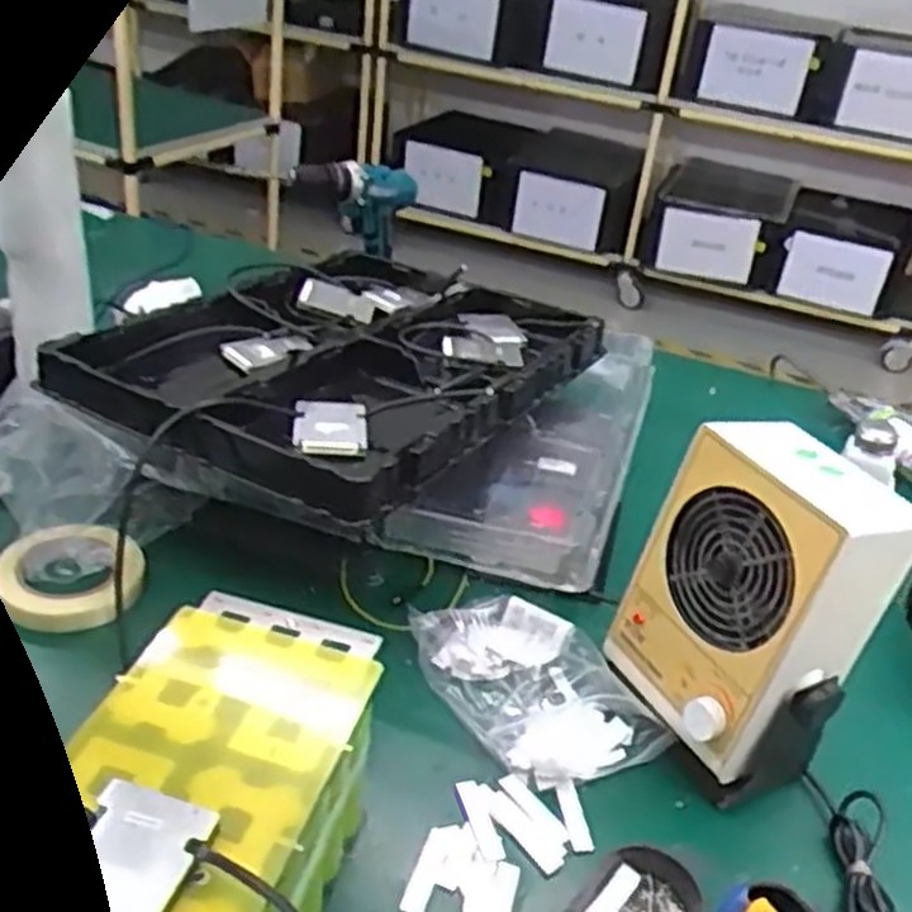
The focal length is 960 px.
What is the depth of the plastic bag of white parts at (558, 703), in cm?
77.2
